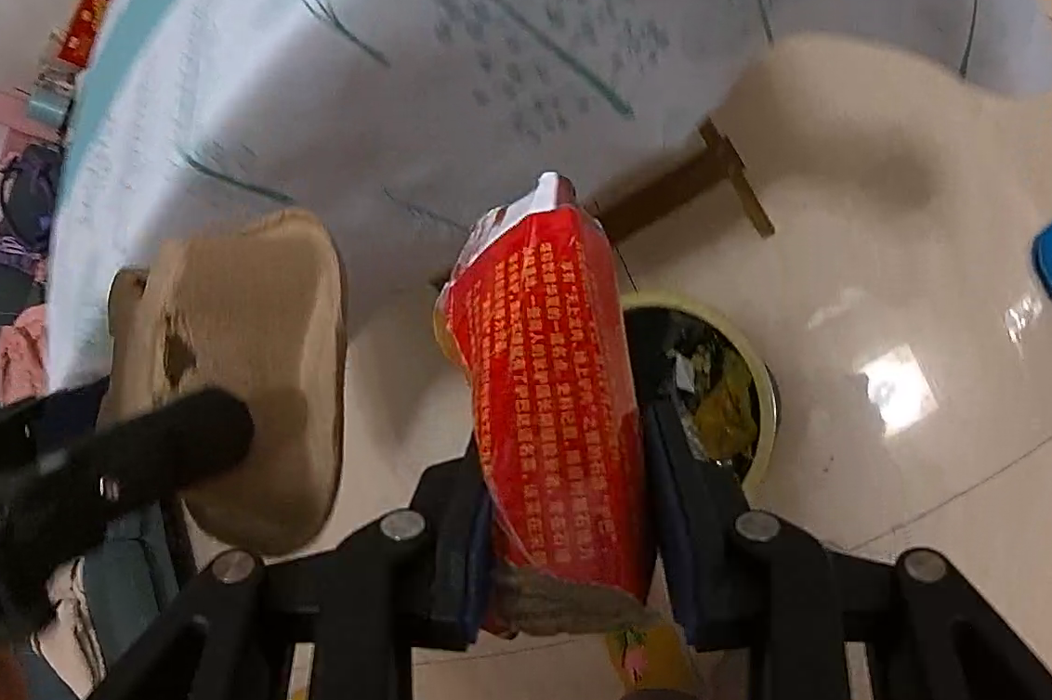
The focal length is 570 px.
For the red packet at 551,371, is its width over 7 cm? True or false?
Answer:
False
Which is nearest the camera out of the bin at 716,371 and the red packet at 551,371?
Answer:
The red packet
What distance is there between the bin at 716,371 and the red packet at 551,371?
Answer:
540 mm
